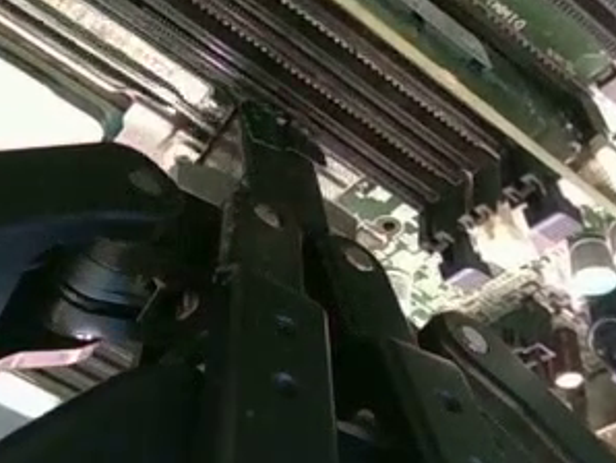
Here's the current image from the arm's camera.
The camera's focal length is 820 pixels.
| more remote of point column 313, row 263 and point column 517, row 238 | point column 517, row 238 |
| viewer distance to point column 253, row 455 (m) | 0.071 |
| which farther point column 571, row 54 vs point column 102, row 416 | point column 571, row 54 |
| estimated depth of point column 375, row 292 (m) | 0.118 |
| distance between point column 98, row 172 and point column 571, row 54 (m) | 0.083 |
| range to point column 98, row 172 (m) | 0.108 |
